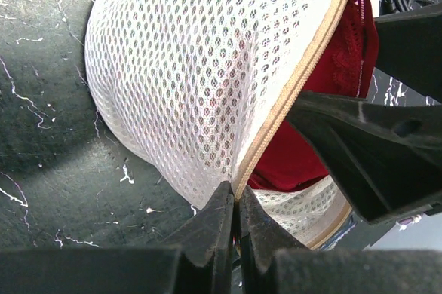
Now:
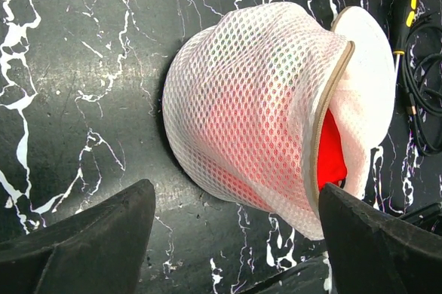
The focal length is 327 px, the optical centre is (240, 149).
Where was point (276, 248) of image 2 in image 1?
hidden
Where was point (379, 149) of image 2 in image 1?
hidden
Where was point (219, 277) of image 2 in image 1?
hidden
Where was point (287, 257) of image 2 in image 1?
hidden
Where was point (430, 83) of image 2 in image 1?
out of view
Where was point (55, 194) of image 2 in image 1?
out of view
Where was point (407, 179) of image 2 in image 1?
hidden
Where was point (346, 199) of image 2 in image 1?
on the gripper
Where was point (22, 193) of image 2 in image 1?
out of view
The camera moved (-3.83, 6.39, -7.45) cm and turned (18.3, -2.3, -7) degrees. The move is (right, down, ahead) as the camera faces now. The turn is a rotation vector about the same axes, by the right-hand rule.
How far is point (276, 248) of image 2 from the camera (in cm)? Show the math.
Same point in image 1: hidden, so can't triangulate
Depth ≈ 34.7 cm
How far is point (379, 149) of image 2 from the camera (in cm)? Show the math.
Same point in image 1: hidden, so can't triangulate
Depth ≈ 43.1 cm
